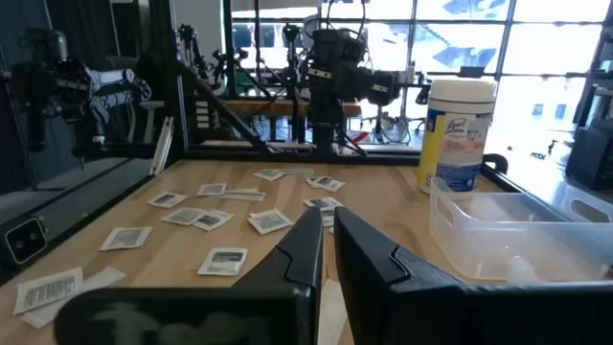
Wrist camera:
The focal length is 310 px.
Q: Estimate depth: the surface at (574, 65). Measure in centimetres.
A: approximately 377 centimetres
Q: Depth check: which is nearer the camera, the surface at (376, 26) or the surface at (52, 194)?
A: the surface at (52, 194)
Q: Estimate the distance that separates the surface at (574, 65) and the surface at (226, 58). Measure in centimetres.
A: approximately 424 centimetres
Q: What's the as-the-crow-flies distance from the surface at (52, 194) to the surface at (440, 326)? Measure in centimetres.
A: approximately 320 centimetres
Q: How far is the surface at (376, 26) from the surface at (578, 28)? Measure in centimetres.
A: approximately 235 centimetres
Q: Camera distance of the surface at (543, 211)? Measure in centimetres.
A: approximately 46 centimetres
Q: Tell me how far into the scene the surface at (226, 58) sits, measured from the camera. Measure in centimetres.
A: approximately 196 centimetres
Q: How far does the camera sit from the surface at (440, 326)? Measure in centimetres.
A: approximately 4 centimetres
